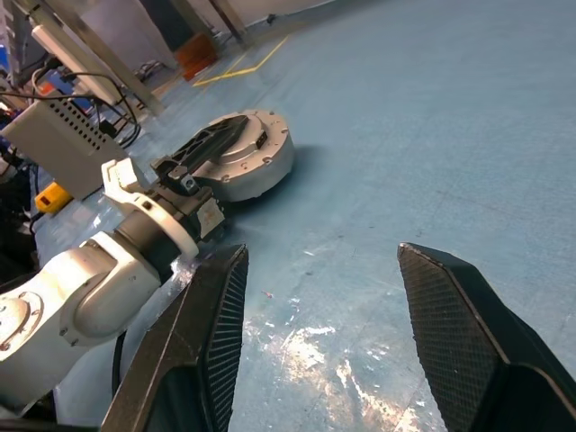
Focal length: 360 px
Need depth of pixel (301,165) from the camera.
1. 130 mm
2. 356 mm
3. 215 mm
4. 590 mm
2. 356 mm
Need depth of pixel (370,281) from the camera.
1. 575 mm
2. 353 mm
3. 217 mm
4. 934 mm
3. 217 mm
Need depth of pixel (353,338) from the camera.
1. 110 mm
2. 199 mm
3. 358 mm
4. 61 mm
2. 199 mm
